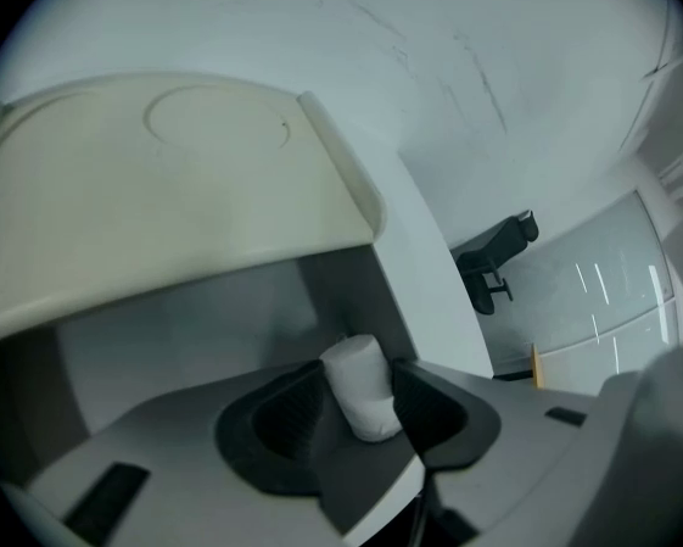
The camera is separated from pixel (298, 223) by 7.0 centimetres.
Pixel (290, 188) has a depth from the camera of 7.4 centimetres.
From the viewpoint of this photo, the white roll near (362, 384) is 9.5 centimetres away.
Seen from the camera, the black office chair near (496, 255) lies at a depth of 134.3 centimetres.
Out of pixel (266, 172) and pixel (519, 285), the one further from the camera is pixel (519, 285).
